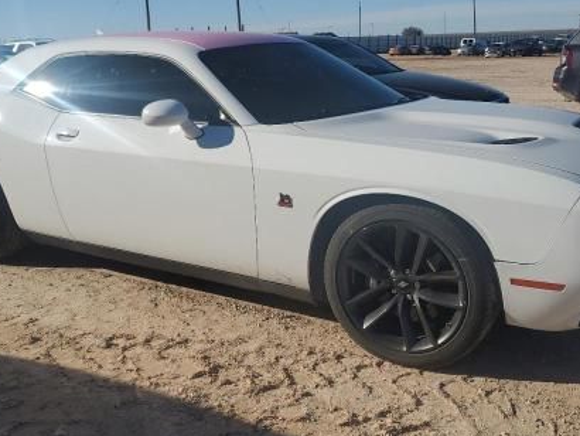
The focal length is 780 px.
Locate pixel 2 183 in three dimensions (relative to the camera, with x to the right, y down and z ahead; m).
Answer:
(-1.76, -0.21, 4.71)

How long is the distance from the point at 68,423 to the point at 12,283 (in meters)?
1.92

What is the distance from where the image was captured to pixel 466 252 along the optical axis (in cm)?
316

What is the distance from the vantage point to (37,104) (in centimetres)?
459

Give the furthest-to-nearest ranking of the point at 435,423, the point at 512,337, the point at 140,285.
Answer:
the point at 140,285 → the point at 512,337 → the point at 435,423

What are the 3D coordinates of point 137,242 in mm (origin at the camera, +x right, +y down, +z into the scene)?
(-817, 132, 4171)

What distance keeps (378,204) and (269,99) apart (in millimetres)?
970

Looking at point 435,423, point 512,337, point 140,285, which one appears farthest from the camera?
point 140,285

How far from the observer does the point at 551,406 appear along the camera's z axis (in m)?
3.16

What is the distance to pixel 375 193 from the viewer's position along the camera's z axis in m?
3.37

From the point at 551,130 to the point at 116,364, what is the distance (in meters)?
2.33

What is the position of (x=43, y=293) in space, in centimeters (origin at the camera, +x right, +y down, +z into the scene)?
(-143, 44, 450)

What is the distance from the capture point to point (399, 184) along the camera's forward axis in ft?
10.8

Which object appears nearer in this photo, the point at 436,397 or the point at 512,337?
the point at 436,397

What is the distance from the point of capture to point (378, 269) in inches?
135

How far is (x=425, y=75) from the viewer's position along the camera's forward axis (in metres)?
8.98

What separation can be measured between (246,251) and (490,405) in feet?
4.31

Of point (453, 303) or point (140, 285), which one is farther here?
point (140, 285)

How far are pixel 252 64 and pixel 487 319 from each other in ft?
6.41

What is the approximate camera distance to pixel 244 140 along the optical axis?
3736 mm

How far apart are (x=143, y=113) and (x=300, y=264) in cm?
107

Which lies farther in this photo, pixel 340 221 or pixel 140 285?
pixel 140 285

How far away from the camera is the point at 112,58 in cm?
445
